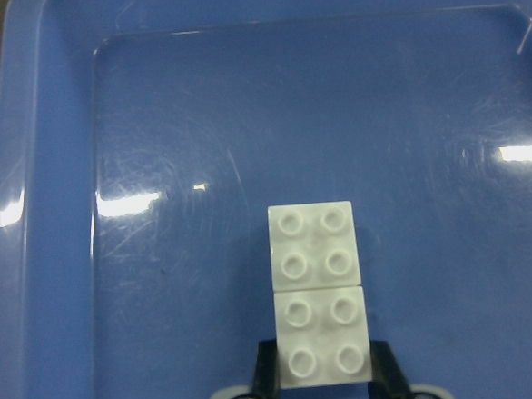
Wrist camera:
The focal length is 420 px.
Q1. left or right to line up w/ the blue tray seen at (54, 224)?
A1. Left.

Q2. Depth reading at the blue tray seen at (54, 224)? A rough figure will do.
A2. Around 16 cm.

